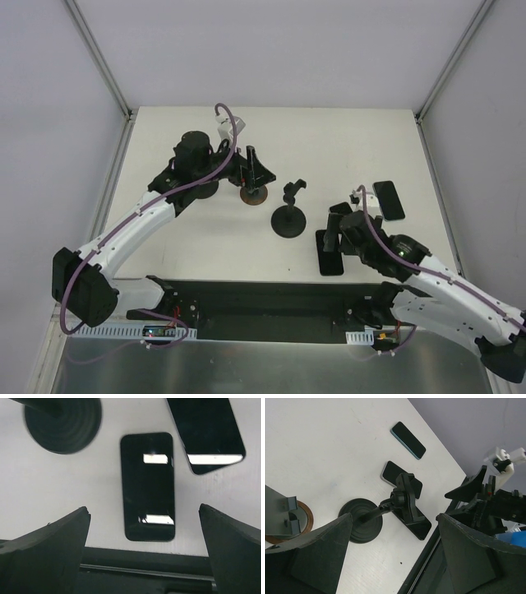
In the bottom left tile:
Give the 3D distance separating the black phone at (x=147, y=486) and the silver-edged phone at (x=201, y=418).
0.110 m
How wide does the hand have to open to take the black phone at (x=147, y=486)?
0.069 m
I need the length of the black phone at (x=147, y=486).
0.146 m
